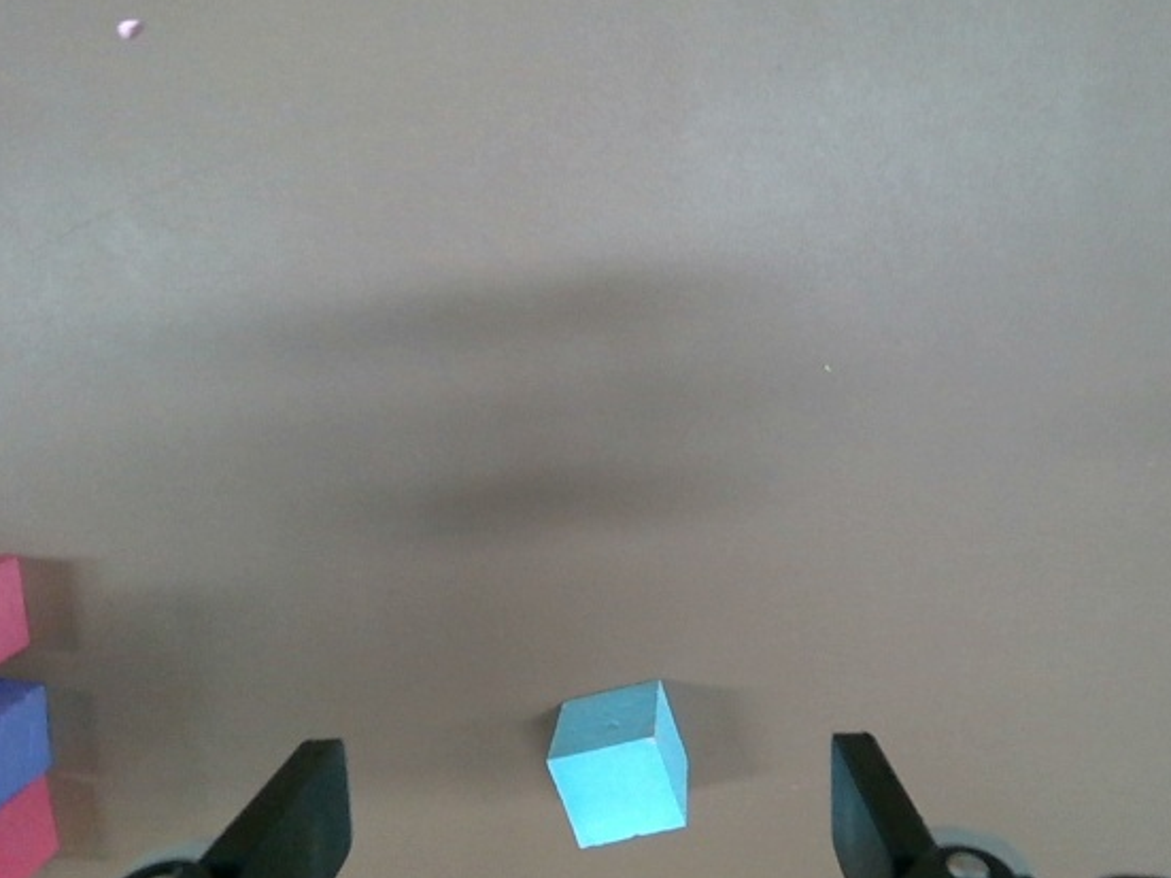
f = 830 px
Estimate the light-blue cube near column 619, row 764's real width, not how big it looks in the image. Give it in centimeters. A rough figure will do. 8 centimeters or so.
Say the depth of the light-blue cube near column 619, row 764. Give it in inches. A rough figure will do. Maybe 17 inches.
